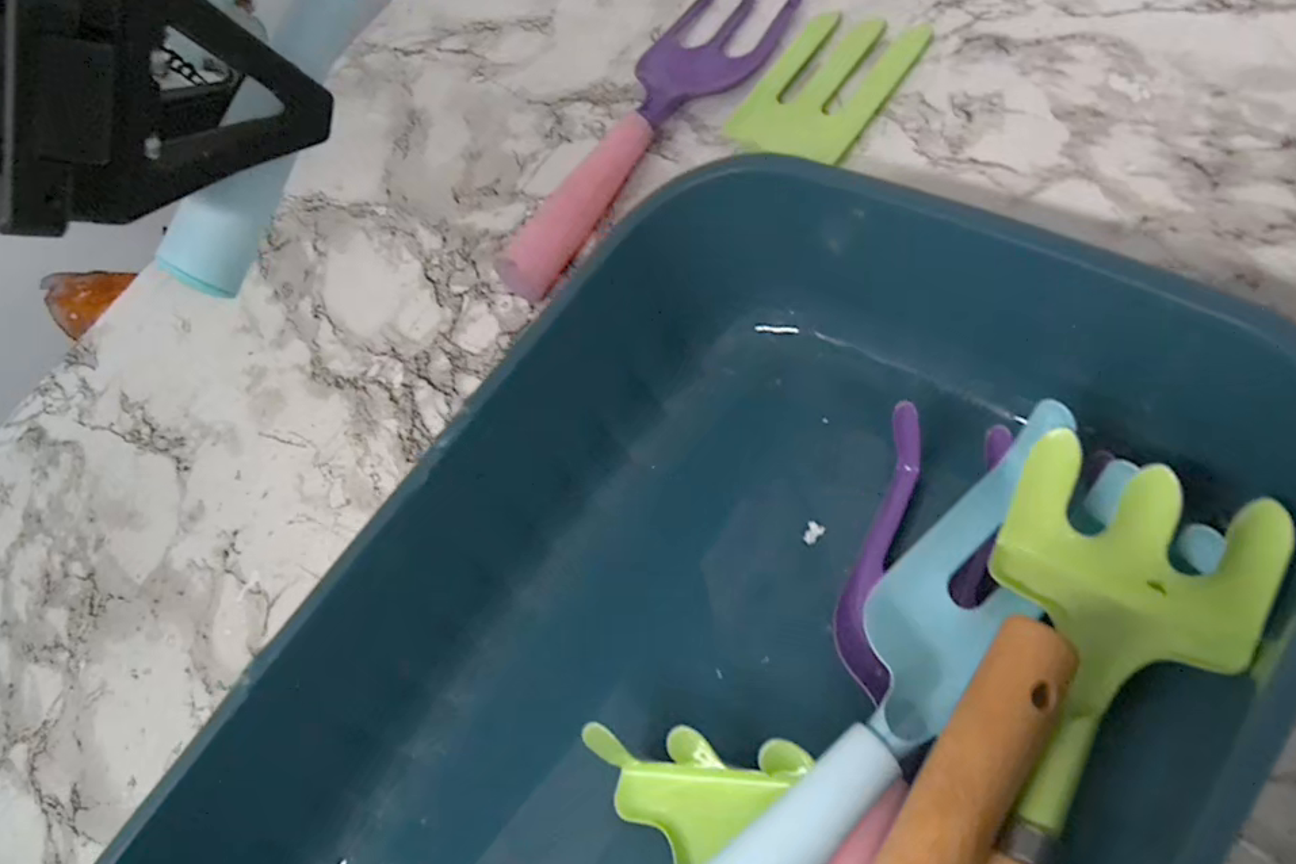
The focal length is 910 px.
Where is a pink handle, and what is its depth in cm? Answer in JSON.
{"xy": [549, 243], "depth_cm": 41.7}
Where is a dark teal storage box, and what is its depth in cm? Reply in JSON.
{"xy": [585, 570], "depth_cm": 33.6}
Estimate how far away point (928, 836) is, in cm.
22.0
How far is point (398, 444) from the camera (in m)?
0.42
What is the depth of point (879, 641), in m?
0.26
